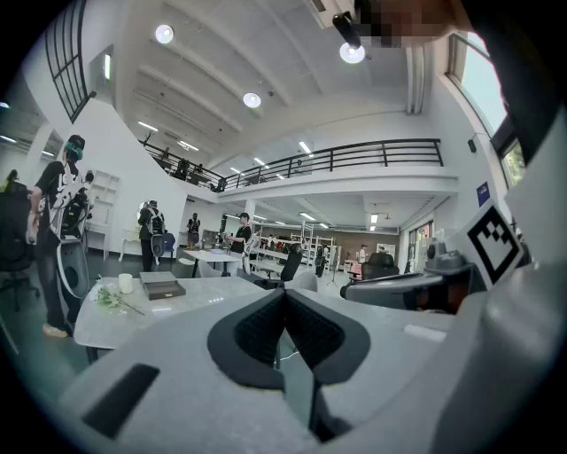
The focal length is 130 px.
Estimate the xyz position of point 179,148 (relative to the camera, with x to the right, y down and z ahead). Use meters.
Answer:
(-5.964, -4.246, 5.859)

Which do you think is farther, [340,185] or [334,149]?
[334,149]

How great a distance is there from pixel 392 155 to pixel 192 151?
9.499 meters

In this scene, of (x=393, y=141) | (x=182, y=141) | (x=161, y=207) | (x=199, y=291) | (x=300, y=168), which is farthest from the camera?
(x=182, y=141)

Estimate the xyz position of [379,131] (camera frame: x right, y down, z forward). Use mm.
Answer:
(2548, -2446, 2705)

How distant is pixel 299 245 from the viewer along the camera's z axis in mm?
2012

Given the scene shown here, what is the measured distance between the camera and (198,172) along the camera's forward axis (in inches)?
211.93

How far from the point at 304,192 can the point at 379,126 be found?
2895mm

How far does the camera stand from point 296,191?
3.510 metres

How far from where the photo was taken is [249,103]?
3.168 meters

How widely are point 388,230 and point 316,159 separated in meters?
5.651

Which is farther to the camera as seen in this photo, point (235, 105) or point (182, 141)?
point (182, 141)

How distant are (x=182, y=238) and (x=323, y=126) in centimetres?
728.8

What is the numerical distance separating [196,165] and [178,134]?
9.255 ft

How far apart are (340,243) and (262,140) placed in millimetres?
6292

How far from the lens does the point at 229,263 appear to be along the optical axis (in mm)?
2191

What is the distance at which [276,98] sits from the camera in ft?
13.869

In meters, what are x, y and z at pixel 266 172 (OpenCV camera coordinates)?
(-0.723, -2.030, 5.138)

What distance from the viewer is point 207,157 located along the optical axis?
24.881 feet

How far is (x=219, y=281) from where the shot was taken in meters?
1.060

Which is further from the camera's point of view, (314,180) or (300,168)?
(300,168)

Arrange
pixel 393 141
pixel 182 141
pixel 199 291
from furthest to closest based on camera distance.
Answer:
1. pixel 182 141
2. pixel 393 141
3. pixel 199 291

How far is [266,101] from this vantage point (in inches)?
172.65
